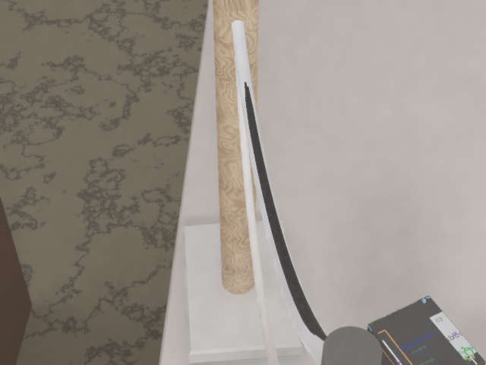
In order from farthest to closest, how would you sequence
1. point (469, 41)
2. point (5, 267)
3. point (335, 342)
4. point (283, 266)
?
point (5, 267) > point (469, 41) > point (283, 266) > point (335, 342)

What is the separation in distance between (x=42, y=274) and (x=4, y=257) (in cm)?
22.7

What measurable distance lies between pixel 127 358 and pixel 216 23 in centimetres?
109.4

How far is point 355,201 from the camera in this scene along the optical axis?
2.483 ft

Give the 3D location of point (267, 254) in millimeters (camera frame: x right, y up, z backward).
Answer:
(20, -58, -693)

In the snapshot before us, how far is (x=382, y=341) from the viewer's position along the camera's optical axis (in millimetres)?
431

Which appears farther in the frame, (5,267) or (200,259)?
(5,267)

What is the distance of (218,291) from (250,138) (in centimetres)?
27.5

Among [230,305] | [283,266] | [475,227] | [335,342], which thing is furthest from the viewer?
[475,227]

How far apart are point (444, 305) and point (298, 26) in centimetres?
39.0

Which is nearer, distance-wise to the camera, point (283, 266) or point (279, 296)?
point (283, 266)

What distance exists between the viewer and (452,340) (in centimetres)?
43.1

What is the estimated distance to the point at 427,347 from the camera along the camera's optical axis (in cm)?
42.8

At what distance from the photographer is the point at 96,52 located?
211.9 centimetres

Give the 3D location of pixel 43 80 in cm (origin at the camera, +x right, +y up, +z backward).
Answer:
(-47.6, 24.4, -204.1)

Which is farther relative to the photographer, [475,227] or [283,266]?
[475,227]

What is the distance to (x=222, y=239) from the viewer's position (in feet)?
2.066

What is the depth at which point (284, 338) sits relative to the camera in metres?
0.636

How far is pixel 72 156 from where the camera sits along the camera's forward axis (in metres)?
1.856

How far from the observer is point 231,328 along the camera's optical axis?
2.106 ft

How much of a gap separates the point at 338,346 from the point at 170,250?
4.907 feet

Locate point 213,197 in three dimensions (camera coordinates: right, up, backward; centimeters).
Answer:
(-2.7, -1.3, -76.1)

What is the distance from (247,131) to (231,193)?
0.167 metres
